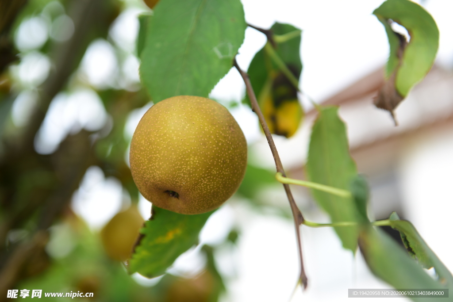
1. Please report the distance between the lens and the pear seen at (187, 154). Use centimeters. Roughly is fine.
It's 31 centimeters away.
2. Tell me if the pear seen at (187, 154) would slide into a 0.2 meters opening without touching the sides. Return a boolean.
true
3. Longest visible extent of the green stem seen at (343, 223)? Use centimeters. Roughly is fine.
around 5 centimeters
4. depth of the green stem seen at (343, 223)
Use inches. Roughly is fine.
14 inches, roughly.
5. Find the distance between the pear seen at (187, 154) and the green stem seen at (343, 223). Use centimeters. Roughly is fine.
It comes to 11 centimeters.
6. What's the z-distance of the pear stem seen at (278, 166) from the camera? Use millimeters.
Roughly 320 millimeters.
